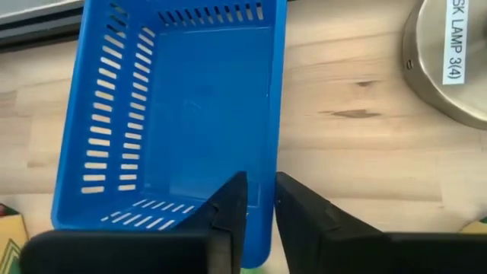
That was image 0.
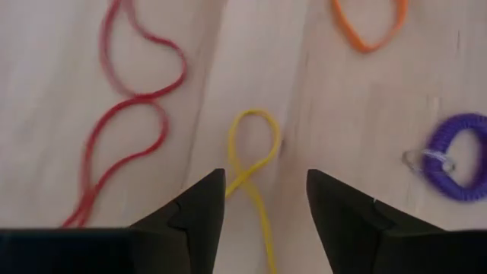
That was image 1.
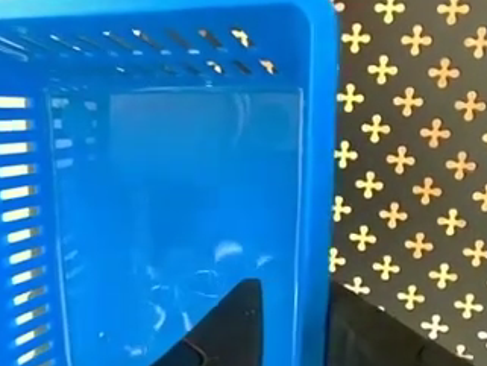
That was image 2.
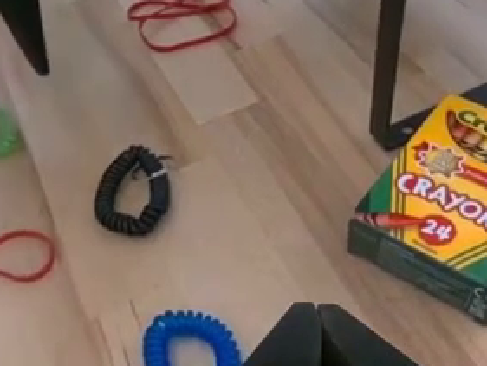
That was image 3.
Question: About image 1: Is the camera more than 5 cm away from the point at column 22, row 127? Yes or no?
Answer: Yes.

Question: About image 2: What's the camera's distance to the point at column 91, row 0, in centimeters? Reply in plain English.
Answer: From the lens, the point at column 91, row 0 is about 10.2 cm away.

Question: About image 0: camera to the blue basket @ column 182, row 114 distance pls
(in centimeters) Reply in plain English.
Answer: The estimated depth of the blue basket @ column 182, row 114 from the camera is 17.0 cm.

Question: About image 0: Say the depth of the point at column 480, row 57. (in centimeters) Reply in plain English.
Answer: From the lens, the point at column 480, row 57 is about 11.9 cm away.

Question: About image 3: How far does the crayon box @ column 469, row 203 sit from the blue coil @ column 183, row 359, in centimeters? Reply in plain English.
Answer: The estimated distance from the crayon box @ column 469, row 203 to the blue coil @ column 183, row 359 is 14.1 cm.

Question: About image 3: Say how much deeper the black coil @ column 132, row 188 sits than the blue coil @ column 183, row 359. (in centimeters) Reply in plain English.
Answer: With the blue coil @ column 183, row 359 set to zero depth, the black coil @ column 132, row 188 sits at 6.9 cm.

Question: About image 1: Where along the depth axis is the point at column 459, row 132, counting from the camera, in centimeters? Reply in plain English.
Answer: The point at column 459, row 132 lies at roughly 14.7 cm from the camera.

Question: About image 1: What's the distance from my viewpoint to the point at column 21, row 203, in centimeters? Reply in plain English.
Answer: Measured from the camera, the point at column 21, row 203 is 11.5 cm away.

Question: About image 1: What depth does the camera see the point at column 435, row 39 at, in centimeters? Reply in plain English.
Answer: The scene depth at the point at column 435, row 39 is 14.9 cm.

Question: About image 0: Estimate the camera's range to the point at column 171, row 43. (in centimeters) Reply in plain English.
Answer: The point at column 171, row 43 lies at roughly 17.8 cm from the camera.

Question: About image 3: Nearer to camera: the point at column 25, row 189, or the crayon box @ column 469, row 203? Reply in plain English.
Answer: For the point at column 25, row 189 versus the crayon box @ column 469, row 203, closer to the camera is the crayon box @ column 469, row 203.

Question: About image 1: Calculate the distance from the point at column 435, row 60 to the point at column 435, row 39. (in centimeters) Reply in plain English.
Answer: A string stretched from the point at column 435, row 60 to the point at column 435, row 39 would measure 1.3 cm.

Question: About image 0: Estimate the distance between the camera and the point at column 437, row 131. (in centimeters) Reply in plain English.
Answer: The distance from the camera to the point at column 437, row 131 comes out to 13.8 cm.

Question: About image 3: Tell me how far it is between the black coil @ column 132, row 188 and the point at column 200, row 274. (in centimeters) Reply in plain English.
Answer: The distance of the black coil @ column 132, row 188 from the point at column 200, row 274 is about 7.0 cm.

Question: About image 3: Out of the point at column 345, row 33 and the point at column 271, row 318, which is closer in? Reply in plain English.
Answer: Between the point at column 271, row 318 and the point at column 345, row 33, the nearer to the camera turns out to be the point at column 271, row 318.

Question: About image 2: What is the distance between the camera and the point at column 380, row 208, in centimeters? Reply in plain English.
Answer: Looking through the camera, the point at column 380, row 208 is about 23.8 cm away.

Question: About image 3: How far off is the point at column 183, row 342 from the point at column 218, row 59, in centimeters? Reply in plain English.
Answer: Measured in 3D, the distance from the point at column 218, row 59 to the point at column 183, row 342 is 19.7 cm.

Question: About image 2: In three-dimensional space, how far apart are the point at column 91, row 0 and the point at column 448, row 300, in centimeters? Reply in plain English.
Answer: The distance separating the point at column 91, row 0 and the point at column 448, row 300 is roughly 20.7 cm.

